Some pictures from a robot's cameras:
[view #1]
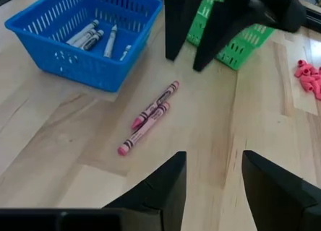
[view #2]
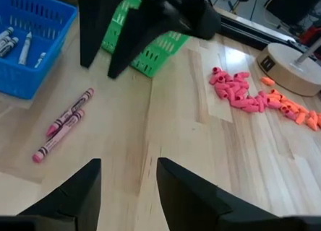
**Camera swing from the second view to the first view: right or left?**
Left.

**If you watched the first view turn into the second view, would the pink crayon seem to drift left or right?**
Left.

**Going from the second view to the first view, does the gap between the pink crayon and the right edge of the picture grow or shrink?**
Shrink.

